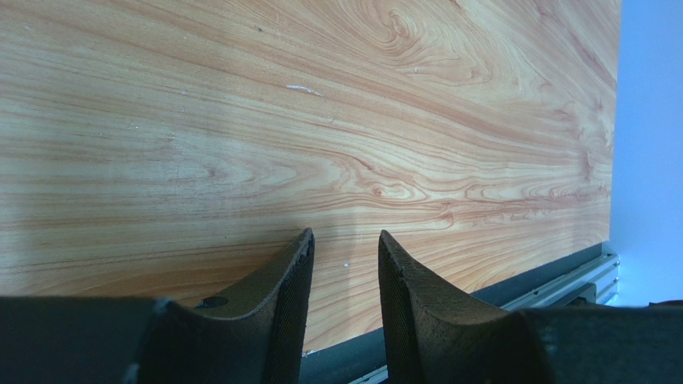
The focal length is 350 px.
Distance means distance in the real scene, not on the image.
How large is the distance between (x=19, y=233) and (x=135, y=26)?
6.7 centimetres

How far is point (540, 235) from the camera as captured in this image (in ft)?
1.147

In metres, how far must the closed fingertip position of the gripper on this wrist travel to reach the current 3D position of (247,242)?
0.040

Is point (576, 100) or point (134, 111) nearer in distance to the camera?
point (134, 111)

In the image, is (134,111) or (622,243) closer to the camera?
(134,111)

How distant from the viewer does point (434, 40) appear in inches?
8.29

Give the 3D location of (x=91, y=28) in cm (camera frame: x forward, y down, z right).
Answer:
(9.8, -4.8, -7.3)

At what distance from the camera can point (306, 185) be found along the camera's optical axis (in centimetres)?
15.1

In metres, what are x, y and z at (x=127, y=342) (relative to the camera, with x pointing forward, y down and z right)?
(0.031, 0.013, -0.020)

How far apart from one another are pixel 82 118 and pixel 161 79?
26mm

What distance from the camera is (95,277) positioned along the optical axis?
0.101 m

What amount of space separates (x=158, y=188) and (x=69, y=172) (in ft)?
0.076

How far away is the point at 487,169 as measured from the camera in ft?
0.870

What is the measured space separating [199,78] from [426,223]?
0.149 meters

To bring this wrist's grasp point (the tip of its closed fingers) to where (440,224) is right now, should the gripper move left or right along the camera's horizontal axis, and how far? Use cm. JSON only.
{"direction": "right", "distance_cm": 6.2}

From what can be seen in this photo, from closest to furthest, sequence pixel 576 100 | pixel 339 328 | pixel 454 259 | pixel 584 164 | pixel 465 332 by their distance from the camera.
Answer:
pixel 465 332, pixel 339 328, pixel 454 259, pixel 576 100, pixel 584 164

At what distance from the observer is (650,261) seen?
588 mm

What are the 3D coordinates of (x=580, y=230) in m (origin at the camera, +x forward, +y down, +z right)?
(0.451, 0.046, 0.308)

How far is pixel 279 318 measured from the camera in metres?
0.081

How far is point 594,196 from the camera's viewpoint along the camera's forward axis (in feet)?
1.610

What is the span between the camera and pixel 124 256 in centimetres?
10.6

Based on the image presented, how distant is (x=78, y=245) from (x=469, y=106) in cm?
23.2

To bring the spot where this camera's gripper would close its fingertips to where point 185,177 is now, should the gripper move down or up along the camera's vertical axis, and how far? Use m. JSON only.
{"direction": "up", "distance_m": 0.025}

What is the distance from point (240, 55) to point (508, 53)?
239 mm

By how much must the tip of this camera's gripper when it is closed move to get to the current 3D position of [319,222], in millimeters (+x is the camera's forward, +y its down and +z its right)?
(8, -7, -11)

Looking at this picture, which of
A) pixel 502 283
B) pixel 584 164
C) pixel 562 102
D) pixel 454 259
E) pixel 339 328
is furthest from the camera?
pixel 584 164
